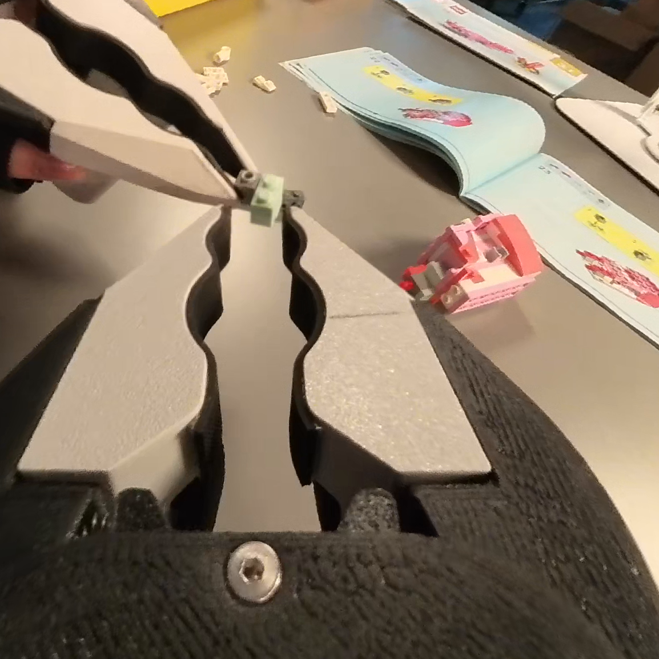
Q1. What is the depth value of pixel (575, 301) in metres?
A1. 0.293

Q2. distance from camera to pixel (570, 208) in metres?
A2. 0.351

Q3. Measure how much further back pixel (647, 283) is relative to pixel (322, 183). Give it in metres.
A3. 0.048

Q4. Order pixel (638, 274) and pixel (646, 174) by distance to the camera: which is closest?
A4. pixel (638, 274)

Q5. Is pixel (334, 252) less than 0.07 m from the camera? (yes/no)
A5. No

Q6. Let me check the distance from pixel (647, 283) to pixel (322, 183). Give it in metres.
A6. 0.216

